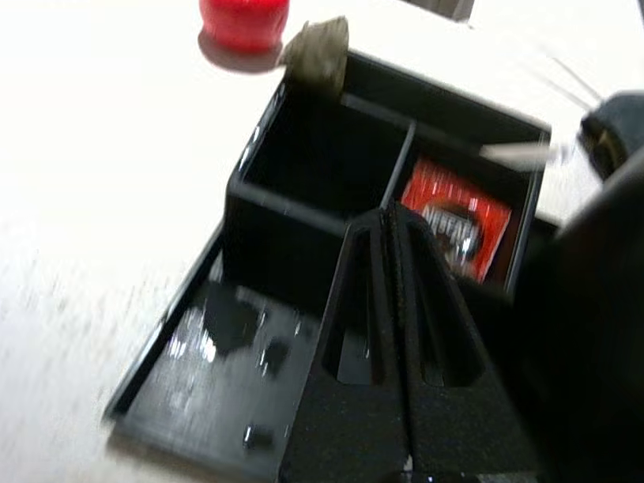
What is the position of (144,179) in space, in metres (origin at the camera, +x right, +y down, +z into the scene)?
(-0.113, -0.040, 0.335)

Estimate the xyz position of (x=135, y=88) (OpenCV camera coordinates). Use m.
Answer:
(-0.136, -0.112, 0.381)

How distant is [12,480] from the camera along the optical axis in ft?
0.745

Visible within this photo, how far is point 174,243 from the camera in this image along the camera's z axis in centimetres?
31.3

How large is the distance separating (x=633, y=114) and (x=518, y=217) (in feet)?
0.815

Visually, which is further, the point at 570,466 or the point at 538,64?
the point at 538,64

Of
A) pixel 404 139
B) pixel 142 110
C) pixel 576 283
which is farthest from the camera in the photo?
pixel 142 110

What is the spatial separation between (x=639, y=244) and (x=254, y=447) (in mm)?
201

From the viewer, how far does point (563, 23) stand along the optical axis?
0.598 meters

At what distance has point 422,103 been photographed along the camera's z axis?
1.113 ft

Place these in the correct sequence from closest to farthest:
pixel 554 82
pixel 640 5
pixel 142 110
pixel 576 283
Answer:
pixel 576 283, pixel 142 110, pixel 554 82, pixel 640 5

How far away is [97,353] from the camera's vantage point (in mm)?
266

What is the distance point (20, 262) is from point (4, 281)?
0.043ft

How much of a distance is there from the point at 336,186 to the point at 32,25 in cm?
27.0

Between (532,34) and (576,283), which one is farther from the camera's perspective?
(532,34)

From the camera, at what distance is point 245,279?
0.307 metres

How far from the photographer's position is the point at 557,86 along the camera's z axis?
1.678 ft

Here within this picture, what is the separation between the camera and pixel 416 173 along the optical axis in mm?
311

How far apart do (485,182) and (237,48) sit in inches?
9.60

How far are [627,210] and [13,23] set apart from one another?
43.5 centimetres

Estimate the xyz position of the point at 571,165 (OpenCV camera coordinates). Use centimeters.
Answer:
(22.2, -6.7, 44.2)

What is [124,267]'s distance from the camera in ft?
0.972

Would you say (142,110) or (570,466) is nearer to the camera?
(570,466)
